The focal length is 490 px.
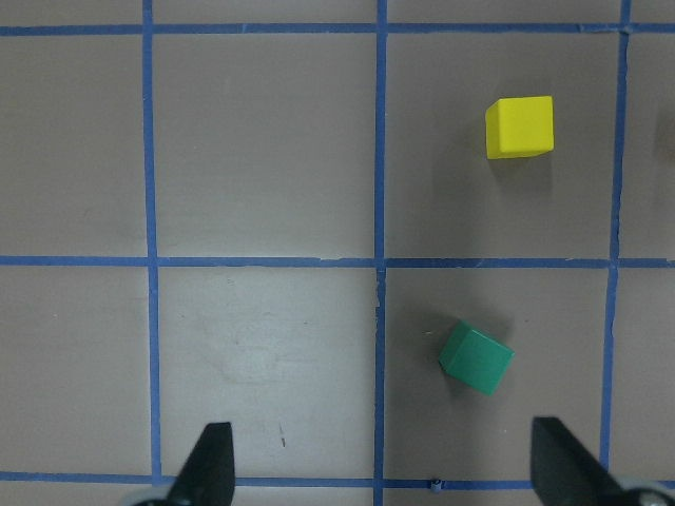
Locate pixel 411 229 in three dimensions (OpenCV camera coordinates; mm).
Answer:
(74, -27, 509)

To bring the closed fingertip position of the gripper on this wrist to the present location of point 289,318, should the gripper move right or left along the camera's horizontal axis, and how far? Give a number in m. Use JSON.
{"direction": "left", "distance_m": 0.066}

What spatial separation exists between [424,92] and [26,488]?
60.5 cm

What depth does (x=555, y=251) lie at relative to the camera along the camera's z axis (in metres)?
0.51

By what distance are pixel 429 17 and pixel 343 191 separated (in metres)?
0.20

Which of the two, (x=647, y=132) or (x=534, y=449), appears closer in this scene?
(x=534, y=449)

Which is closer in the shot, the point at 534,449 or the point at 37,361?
the point at 534,449

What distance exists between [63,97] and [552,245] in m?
0.53

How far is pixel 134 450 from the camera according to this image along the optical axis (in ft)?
1.74

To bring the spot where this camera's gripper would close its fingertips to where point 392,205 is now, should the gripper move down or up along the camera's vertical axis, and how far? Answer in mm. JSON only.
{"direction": "up", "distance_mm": 109}

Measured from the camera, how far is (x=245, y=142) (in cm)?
50.6

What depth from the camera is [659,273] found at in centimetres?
50.7

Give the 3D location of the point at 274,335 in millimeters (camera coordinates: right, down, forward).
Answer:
(-69, 86, 519)

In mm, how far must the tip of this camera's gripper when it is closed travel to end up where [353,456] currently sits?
399

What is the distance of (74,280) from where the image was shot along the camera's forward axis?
0.52 m

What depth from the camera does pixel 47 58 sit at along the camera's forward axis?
1.652ft

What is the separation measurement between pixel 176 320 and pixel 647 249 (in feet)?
1.63

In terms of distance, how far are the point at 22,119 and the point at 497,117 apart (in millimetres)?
481

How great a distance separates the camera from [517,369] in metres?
0.52

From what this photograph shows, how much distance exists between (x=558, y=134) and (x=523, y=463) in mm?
348

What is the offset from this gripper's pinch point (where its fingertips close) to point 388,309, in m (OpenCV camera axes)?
(0.038, 0.000, 0.354)

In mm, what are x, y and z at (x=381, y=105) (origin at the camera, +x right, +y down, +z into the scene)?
(42, -153, 501)

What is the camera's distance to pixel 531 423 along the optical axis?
1.705ft

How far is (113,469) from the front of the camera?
0.53 metres
